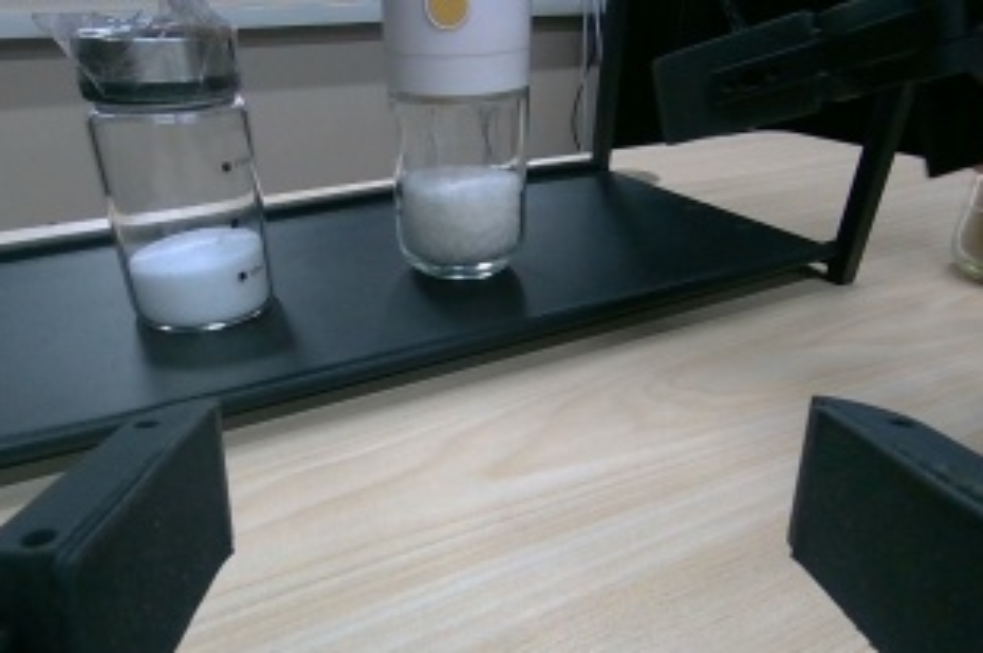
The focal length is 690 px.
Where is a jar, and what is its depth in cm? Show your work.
Location: (169, 134)
Endpoints: (105, 190), (251, 160)
Span in pixels = √((251 − 105)² + (190 − 160)²) = 149 px
Physical span ≈ 5.3 cm
Depth = focal length × physical span ÷ span in pixels = 690 × 5.3 ÷ 149 = 24.5 cm
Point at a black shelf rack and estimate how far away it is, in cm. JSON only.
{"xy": [45, 369], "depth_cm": 24.6}
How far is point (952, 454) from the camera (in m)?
0.075
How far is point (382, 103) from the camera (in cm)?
162.2
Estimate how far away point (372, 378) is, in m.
0.245
